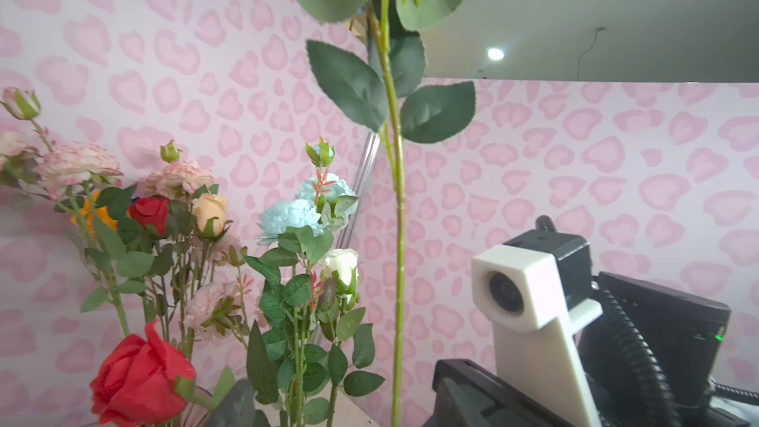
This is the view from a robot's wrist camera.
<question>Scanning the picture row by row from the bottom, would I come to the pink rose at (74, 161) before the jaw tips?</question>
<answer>No.</answer>
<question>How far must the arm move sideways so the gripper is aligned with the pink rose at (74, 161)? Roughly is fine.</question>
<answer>I'd say 29 centimeters left.</answer>
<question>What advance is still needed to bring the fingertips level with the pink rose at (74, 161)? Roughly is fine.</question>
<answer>27 centimeters ahead.</answer>
